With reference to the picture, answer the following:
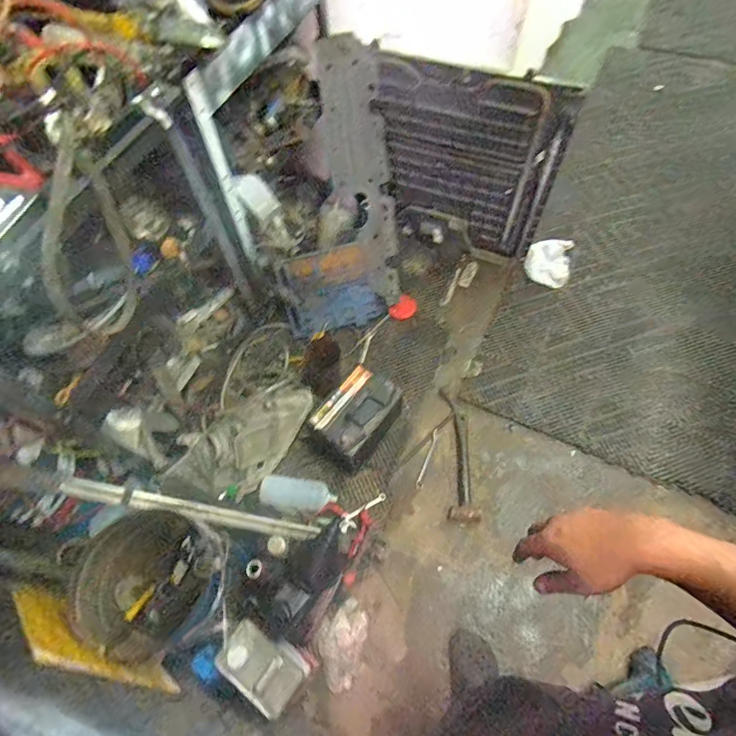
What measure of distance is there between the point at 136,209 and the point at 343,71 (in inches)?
30.59

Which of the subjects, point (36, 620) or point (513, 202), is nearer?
point (36, 620)

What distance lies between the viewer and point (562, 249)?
5.855 feet

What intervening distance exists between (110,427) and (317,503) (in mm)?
612

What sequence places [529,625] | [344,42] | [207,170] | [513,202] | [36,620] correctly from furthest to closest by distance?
1. [513,202]
2. [344,42]
3. [529,625]
4. [207,170]
5. [36,620]

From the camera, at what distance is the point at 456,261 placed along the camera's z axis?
1.863m

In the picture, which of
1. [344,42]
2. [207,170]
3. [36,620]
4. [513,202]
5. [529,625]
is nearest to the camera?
[36,620]

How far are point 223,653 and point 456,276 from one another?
1.534 metres

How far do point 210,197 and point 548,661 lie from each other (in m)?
1.479

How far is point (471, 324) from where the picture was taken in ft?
5.678

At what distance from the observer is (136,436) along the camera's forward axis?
48.45 inches

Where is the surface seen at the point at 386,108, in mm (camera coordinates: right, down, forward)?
(60, -840, 1454)

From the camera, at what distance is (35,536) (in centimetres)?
112.7

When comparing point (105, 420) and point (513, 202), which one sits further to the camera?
point (513, 202)

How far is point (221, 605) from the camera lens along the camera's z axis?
1.038m

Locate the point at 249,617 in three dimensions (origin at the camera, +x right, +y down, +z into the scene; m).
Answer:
(-0.272, 0.574, 1.033)

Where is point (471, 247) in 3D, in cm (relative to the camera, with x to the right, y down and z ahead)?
(41.3, -48.3, 179.7)

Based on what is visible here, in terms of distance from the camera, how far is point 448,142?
148.4cm

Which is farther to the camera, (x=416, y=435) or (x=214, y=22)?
(x=416, y=435)

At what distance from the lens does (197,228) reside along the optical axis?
1.217 meters

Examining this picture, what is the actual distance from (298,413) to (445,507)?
21.25 inches

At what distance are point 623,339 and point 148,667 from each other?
162.1 centimetres

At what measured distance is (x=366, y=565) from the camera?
1.282 metres
